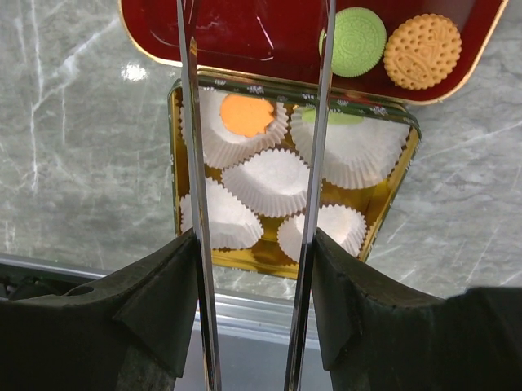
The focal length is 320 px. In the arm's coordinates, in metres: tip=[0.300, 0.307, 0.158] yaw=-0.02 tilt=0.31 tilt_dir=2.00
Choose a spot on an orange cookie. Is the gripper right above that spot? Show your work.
Orange cookie: at (422, 49)
Going straight down, the gripper lands at: (282, 132)
Gap right in the image: about 0.091 m
Gap up in the image: about 0.059 m
Image right, in the arm's axes = (cos(yaw), sin(yaw)) = (cos(-0.02), sin(-0.02)) = (1.000, -0.020)
Image up, in the arm's axes = (-sin(yaw), cos(yaw)) = (0.020, 1.000)
Move = gap right * image right + gap up * image up = 0.091 * (1.000, -0.020) + 0.059 * (0.020, 1.000) = (0.092, 0.057) m
Target = tip + move = (0.300, 0.307) + (0.092, 0.057) = (0.392, 0.364) m
Length of the move = sqrt(0.092^2 + 0.057^2) = 0.108 m
Lined up (within 0.02 m)? 0.108 >= 0.02, so no
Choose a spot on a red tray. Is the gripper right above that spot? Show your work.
Red tray: at (258, 37)
Going straight down, the gripper lands at: (282, 132)
Gap right in the image: about -0.021 m
Gap up in the image: about 0.063 m
Image right, in the arm's axes = (cos(yaw), sin(yaw)) = (cos(-0.02), sin(-0.02)) = (1.000, -0.020)
Image up, in the arm's axes = (-sin(yaw), cos(yaw)) = (0.020, 1.000)
Move = gap right * image right + gap up * image up = -0.021 * (1.000, -0.020) + 0.063 * (0.020, 1.000) = (-0.020, 0.063) m
Target = tip + move = (0.300, 0.307) + (-0.020, 0.063) = (0.280, 0.370) m
Length of the move = sqrt((-0.020)^2 + 0.063^2) = 0.066 m
Lined up (within 0.02 m)? 0.066 >= 0.02, so no
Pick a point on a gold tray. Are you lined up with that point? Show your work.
Gold tray: at (265, 257)
Going straight down, the gripper lands at: (282, 132)
Gap right in the image: about -0.014 m
Gap up in the image: about -0.133 m
Image right, in the arm's axes = (cos(yaw), sin(yaw)) = (cos(-0.02), sin(-0.02)) = (1.000, -0.020)
Image up, in the arm's axes = (-sin(yaw), cos(yaw)) = (0.020, 1.000)
Move = gap right * image right + gap up * image up = -0.014 * (1.000, -0.020) + (-0.133) * (0.020, 1.000) = (-0.017, -0.133) m
Target = tip + move = (0.300, 0.307) + (-0.017, -0.133) = (0.283, 0.174) m
Length of the move = sqrt((-0.017)^2 + (-0.133)^2) = 0.134 m
Lined up (within 0.02 m)? 0.134 >= 0.02, so no
